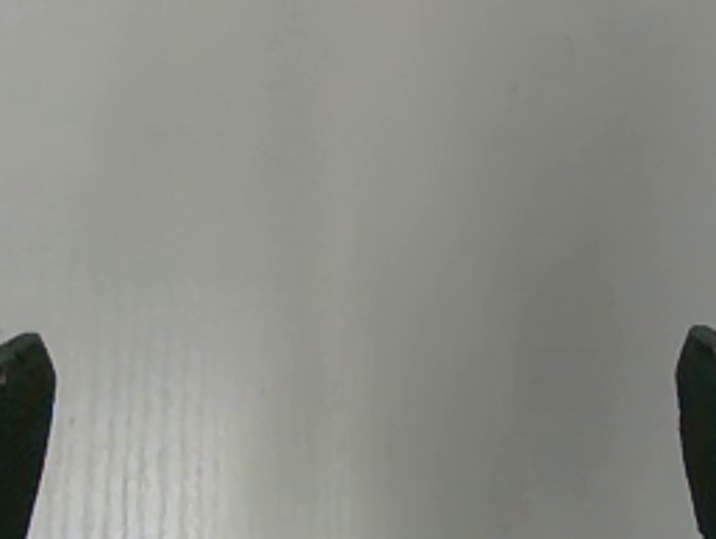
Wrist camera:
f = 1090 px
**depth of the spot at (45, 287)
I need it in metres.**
~0.354 metres

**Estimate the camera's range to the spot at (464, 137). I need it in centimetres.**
~36.9 centimetres

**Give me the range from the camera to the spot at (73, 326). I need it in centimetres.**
~35.3 centimetres

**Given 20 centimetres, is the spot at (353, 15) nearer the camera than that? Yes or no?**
no

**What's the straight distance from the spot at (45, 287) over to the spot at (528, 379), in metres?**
~0.160 metres

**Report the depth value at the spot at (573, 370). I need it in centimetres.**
~36.1 centimetres

